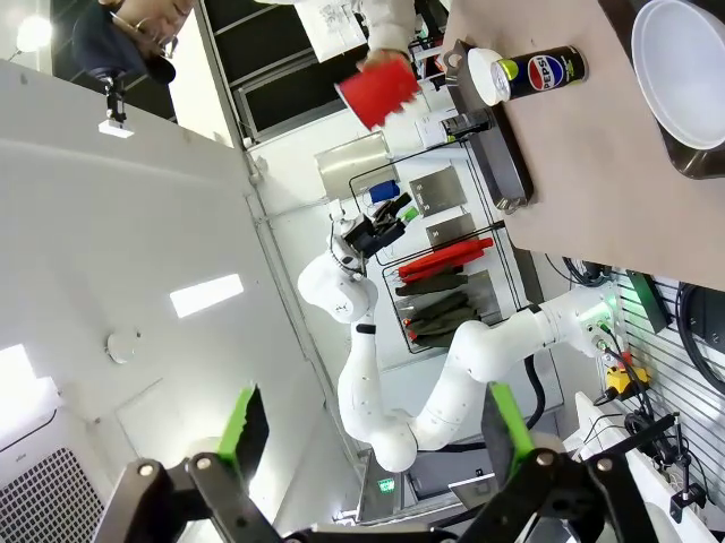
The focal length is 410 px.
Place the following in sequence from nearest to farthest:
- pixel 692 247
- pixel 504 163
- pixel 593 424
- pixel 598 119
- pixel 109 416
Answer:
pixel 692 247, pixel 598 119, pixel 504 163, pixel 593 424, pixel 109 416

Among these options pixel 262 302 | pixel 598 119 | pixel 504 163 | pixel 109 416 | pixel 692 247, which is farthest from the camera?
pixel 262 302

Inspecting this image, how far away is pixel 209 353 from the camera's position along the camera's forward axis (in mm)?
2530

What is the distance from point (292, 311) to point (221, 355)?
1652mm

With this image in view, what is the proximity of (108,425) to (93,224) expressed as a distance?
1000mm

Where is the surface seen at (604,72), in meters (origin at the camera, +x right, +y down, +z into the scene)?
(0.269, -0.237, 0.372)

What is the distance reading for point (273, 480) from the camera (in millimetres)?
2711

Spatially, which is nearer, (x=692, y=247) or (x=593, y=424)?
(x=692, y=247)

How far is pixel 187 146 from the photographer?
299.6 centimetres

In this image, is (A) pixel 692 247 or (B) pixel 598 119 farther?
(B) pixel 598 119

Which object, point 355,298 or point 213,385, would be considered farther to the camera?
point 213,385

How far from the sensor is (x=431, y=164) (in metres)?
4.105

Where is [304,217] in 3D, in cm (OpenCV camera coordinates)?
(-68.8, -66.9, 430.1)

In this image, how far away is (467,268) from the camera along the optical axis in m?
4.443

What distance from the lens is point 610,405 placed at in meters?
0.995

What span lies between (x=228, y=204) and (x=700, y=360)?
3623 millimetres

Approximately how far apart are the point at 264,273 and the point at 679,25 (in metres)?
3.931

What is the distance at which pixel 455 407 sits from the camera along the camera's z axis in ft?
3.044

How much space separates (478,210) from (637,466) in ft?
12.103

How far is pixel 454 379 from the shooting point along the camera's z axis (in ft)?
3.028

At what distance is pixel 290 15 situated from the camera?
11.765 feet

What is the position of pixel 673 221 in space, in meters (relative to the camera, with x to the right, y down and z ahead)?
(0.330, -0.064, 0.355)

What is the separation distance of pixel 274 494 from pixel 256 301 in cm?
167.1
